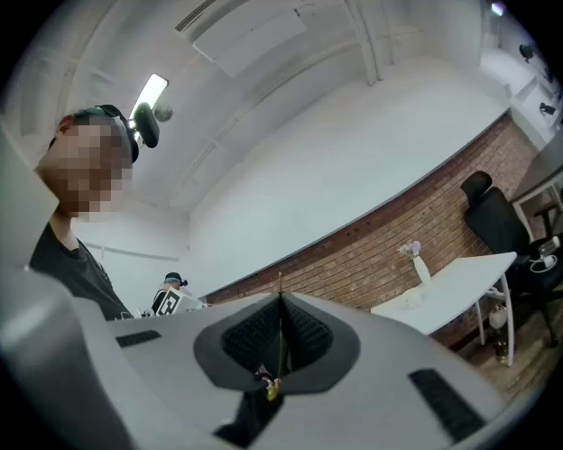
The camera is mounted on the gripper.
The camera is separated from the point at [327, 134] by 1.31 m.
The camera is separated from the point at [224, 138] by 1.73 m.
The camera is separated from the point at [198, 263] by 2.01 m.
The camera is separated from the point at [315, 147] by 1.36 m.
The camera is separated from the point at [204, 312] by 0.06 m.
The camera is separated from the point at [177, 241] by 2.20 m.
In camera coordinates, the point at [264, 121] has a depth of 1.69 m.
